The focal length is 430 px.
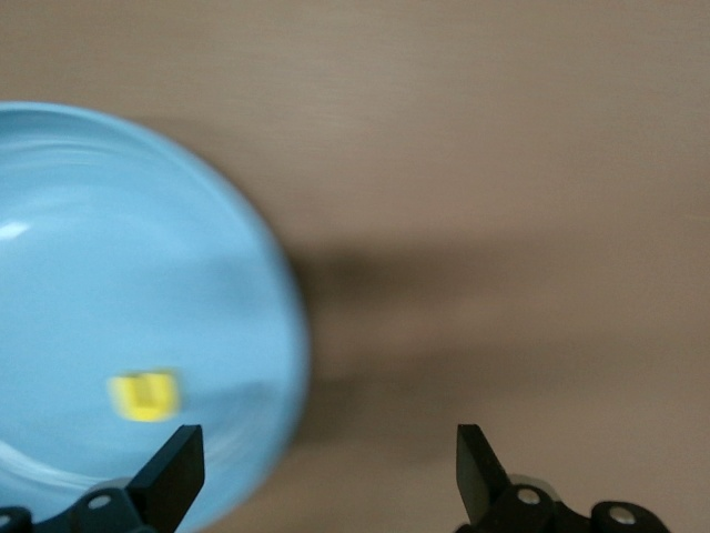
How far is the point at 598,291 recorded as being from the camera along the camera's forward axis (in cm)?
20.5

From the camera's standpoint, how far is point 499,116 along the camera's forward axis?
0.19 metres

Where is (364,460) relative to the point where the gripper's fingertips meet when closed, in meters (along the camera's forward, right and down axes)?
(0.054, 0.013, 0.034)

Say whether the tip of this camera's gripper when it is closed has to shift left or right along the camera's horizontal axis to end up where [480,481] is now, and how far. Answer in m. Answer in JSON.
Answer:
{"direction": "right", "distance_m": 0.044}

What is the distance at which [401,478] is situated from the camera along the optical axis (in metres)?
0.22

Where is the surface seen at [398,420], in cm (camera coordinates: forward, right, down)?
(21.5, 2.0, 7.4)

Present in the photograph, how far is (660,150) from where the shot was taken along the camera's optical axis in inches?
7.59

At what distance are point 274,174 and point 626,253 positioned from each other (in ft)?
0.55

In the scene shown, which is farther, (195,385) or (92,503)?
(195,385)

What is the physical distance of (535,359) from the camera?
0.21 meters

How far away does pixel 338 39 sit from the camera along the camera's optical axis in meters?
0.18

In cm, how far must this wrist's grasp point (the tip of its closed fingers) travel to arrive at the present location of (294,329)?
4.4

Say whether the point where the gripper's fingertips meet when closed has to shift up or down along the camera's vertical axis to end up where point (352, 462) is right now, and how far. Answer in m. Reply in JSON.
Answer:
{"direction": "down", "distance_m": 0.035}

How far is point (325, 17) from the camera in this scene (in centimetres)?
17.7

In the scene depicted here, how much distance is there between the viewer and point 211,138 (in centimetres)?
18.5

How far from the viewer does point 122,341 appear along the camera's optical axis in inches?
7.77

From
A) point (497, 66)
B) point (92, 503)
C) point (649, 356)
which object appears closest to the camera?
point (92, 503)

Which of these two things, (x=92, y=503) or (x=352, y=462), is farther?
(x=352, y=462)

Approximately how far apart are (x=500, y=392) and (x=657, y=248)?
101 millimetres

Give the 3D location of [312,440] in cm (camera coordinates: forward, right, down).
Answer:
(21.5, -2.3, 8.5)

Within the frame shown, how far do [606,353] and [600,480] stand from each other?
2.83 inches

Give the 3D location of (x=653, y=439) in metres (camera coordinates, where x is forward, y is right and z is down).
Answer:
(0.222, 0.154, 0.088)

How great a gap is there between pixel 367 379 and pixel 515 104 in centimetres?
14.2

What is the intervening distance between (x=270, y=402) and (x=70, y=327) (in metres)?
0.10

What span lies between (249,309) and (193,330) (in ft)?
0.10

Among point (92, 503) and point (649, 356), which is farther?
point (649, 356)

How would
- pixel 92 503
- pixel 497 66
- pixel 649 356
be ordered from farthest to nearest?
1. pixel 649 356
2. pixel 497 66
3. pixel 92 503
